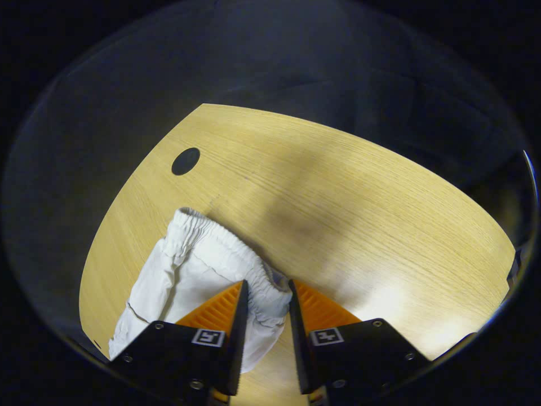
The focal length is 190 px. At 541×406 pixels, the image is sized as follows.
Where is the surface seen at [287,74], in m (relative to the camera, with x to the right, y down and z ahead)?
(0.049, -0.400, 0.376)

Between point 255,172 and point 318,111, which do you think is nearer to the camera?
point 255,172

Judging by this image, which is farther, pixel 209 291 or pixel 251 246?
pixel 251 246

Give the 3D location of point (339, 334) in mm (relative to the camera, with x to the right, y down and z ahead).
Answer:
(34, 70, 59)

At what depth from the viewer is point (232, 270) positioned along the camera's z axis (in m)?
0.152

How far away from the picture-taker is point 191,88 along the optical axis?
31.3cm

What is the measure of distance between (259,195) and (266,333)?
0.172 metres

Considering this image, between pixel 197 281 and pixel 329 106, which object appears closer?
pixel 197 281

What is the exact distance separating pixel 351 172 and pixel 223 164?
182 mm

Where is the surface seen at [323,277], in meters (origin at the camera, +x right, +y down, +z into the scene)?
(0.053, 0.083, 0.159)

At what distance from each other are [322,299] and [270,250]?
90 millimetres

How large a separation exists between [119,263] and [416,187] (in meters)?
0.493

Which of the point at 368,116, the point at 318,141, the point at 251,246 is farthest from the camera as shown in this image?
the point at 368,116

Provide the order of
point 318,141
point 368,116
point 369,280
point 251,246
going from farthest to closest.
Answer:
point 368,116 → point 318,141 → point 251,246 → point 369,280

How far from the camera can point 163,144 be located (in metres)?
0.354

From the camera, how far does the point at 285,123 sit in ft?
0.898

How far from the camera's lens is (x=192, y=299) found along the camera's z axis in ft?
0.485

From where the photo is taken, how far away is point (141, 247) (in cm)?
23.3

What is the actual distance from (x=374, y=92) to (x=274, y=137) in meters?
0.395

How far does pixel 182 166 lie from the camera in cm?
29.0

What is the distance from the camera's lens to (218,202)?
231 millimetres

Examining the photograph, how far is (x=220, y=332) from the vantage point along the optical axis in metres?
0.063

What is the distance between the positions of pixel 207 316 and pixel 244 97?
0.527 metres
